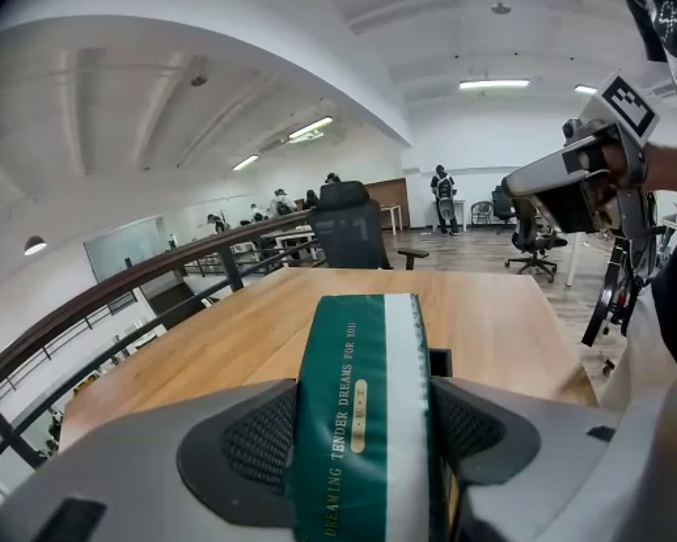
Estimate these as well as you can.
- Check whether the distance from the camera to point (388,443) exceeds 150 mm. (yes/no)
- no
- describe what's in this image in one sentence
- A gripper holds a green and white packet with gold lettering over a wooden table in an open office, with black office chairs and several people in the background.
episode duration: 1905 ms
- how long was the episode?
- 1905 ms
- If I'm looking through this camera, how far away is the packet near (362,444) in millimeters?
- I'd say 63 mm.
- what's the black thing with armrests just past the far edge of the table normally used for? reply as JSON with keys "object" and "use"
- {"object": "office chair", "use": "sitting at a desk or table"}
